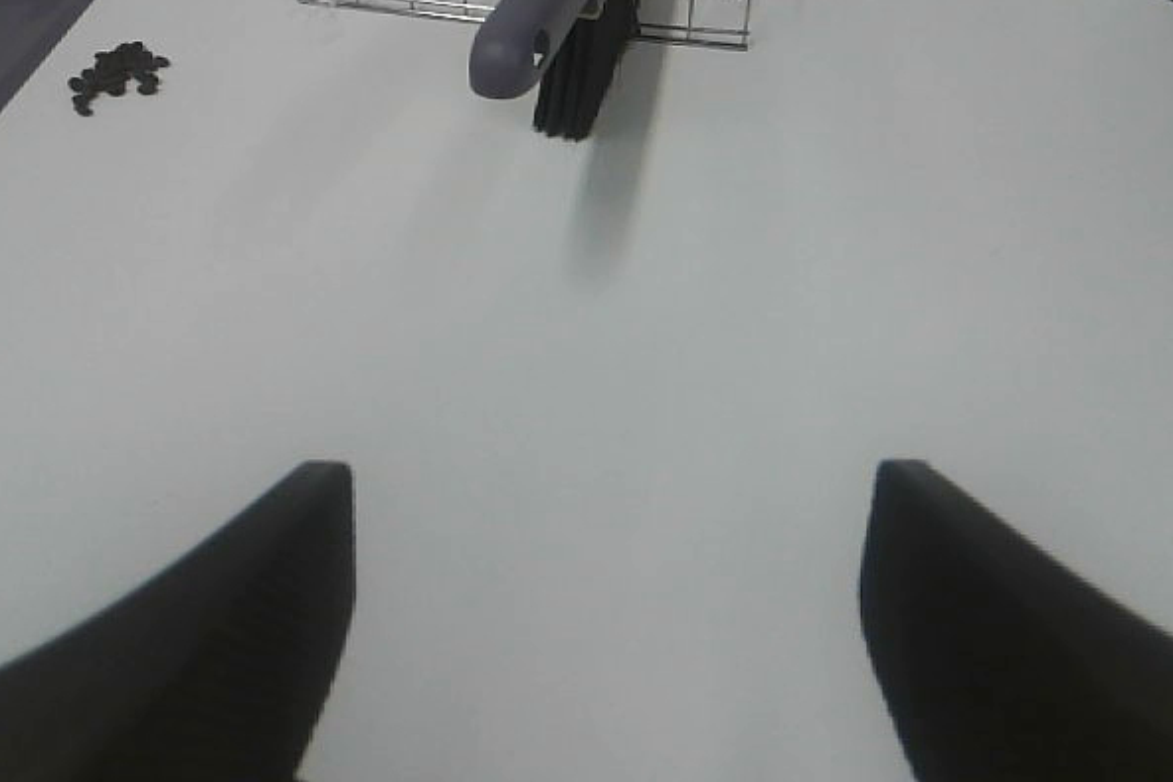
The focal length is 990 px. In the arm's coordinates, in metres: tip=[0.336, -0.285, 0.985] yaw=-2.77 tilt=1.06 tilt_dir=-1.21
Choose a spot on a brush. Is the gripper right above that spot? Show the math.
Brush: pixel (558, 30)
Spot straight below the gripper: below the image
Error right in the image ≈ -0.012 m
Error up in the image ≈ 0.305 m
Image right, in the arm's axes = (cos(yaw), sin(yaw)) = (cos(-2.77), sin(-2.77)) = (-0.932, -0.363)
Image up, in the arm's axes = (-sin(yaw), cos(yaw)) = (0.363, -0.932)
Move = error right · image right + error up · image up = -0.012 · (-0.932, -0.363) + 0.305 · (0.363, -0.932) = (0.122, -0.280) m
Target = tip + move = (0.336, -0.285) + (0.122, -0.280) = (0.458, -0.565) m
Length of the move = √(0.122² + (-0.280)²) = 0.305 m
Lined up (within 0.02 m)? 0.305 ≥ 0.02, so no
